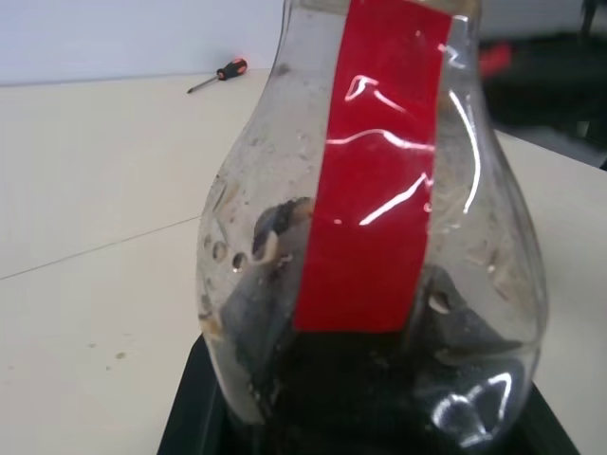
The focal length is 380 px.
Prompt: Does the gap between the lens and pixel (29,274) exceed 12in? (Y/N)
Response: N

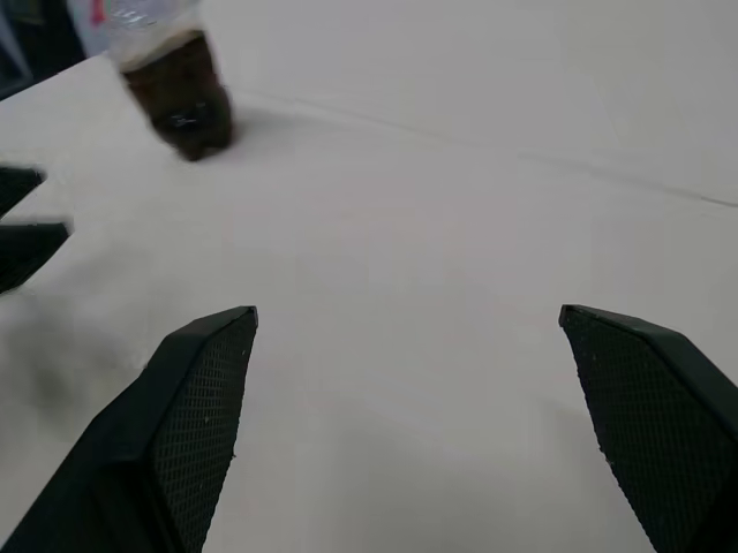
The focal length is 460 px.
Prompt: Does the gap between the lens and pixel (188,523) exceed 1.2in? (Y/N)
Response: Y

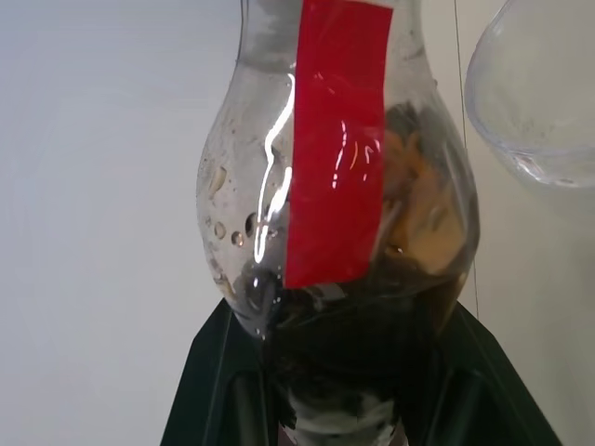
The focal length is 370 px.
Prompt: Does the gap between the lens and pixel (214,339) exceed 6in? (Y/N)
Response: N

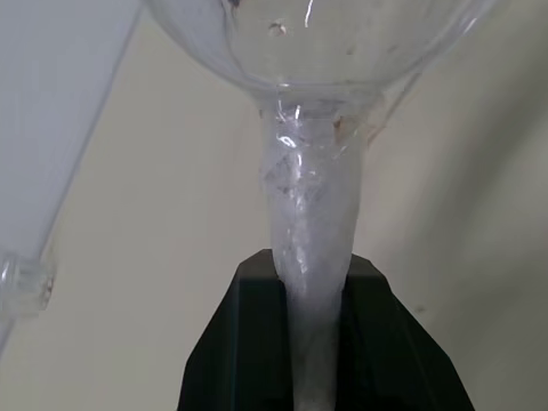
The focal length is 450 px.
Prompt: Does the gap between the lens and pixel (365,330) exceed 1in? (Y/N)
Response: Y

